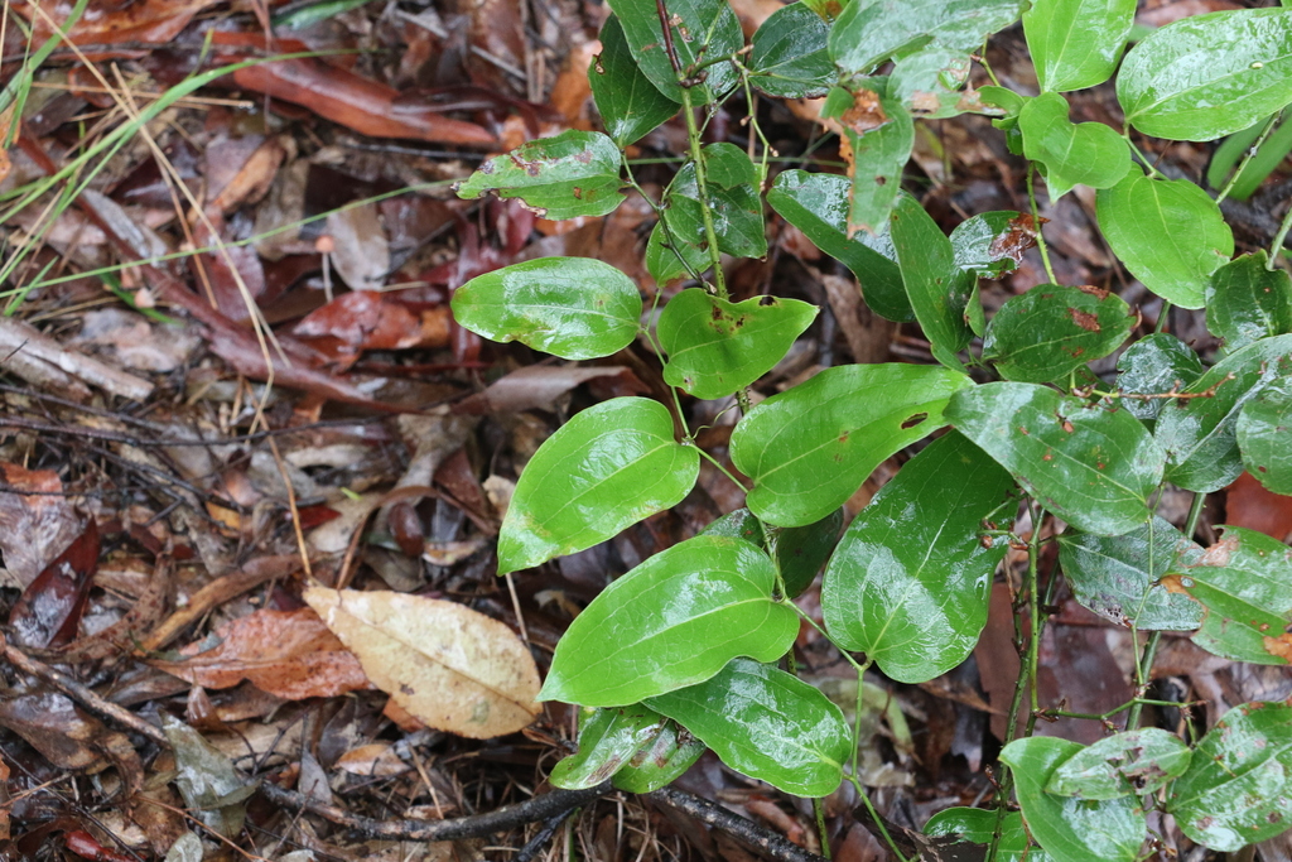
Query: Not the length, the width: how wide is the decaying leaf fragment at column 435, row 659?
A. 133 millimeters B. 44 millimeters C. 231 millimeters D. 76 millimeters
Result: B.
Query: Estimate the physical length of the decaying leaf fragment at column 435, row 659 from the picture.
A. 212 millimeters B. 98 millimeters
Result: B.
Query: Sanity check: how long is the large green leaf at column 670, row 626 really?
A. 68 millimeters B. 119 millimeters
Result: A.
Query: Jaw opening for the large green leaf at column 670, row 626?
A. 48 millimeters B. 78 millimeters
Result: A.
Query: Quick one: the decaying leaf fragment at column 435, row 659 or the large green leaf at column 670, row 626, which is farther out from the camera?
A. the large green leaf B. the decaying leaf fragment
Result: B.
